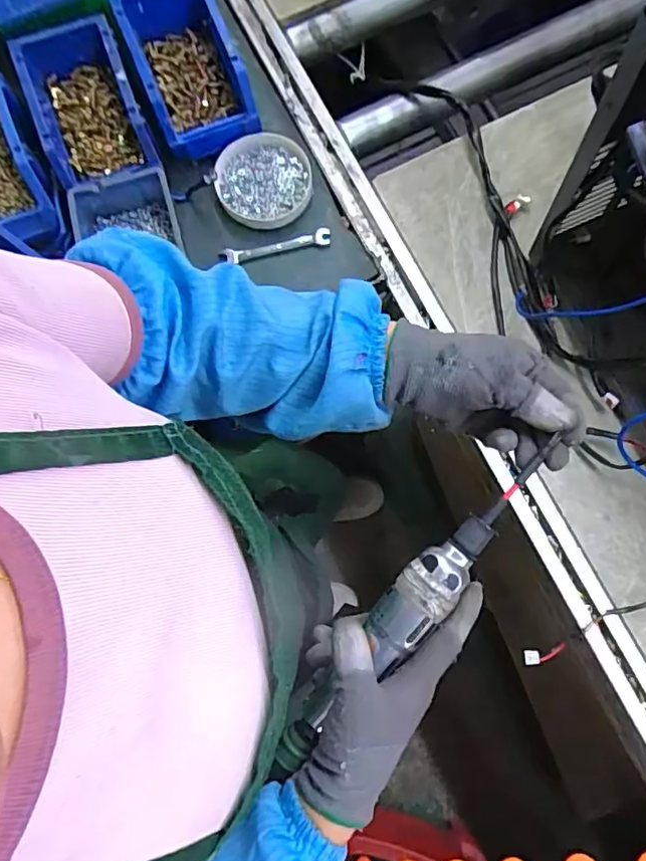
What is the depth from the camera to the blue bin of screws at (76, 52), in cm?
59.4
